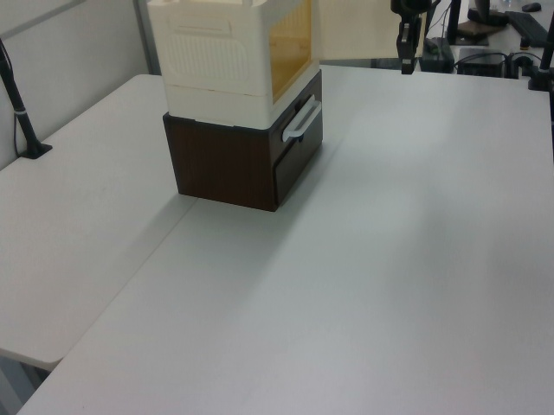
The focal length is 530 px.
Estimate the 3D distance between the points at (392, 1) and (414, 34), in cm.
7.6
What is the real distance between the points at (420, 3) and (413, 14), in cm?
2.1
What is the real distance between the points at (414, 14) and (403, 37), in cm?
4.3
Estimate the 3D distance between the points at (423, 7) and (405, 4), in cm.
3.4
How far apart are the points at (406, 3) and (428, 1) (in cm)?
4.3
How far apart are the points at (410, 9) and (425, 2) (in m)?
0.028
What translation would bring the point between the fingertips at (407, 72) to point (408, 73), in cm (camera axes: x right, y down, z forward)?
0.0, 0.3, -0.6
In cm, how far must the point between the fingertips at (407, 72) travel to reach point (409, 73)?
0.9
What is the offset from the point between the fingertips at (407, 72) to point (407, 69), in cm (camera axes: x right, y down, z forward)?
-0.4, -0.1, -1.6
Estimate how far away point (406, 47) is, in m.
0.991
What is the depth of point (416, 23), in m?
0.988
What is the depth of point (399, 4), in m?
0.961
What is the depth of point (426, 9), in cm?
96.2
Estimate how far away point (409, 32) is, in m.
0.981
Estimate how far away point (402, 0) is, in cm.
95.3
